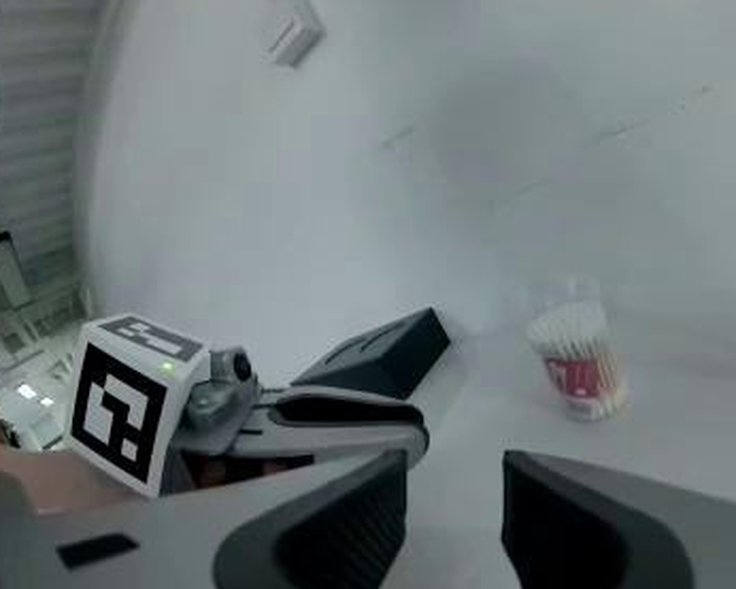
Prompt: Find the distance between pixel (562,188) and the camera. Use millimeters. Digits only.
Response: 319

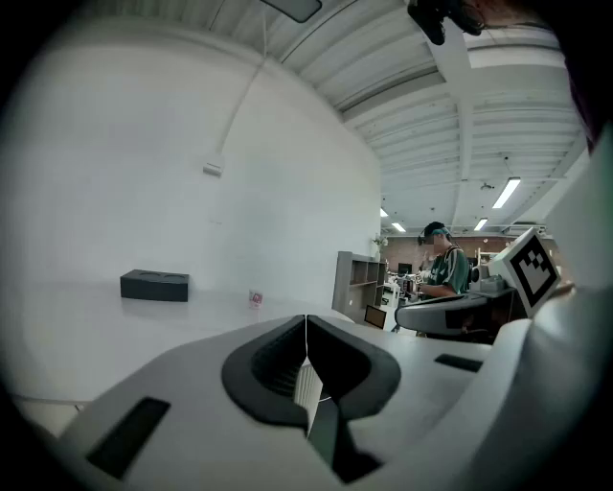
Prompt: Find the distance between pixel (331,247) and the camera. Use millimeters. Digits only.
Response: 1129

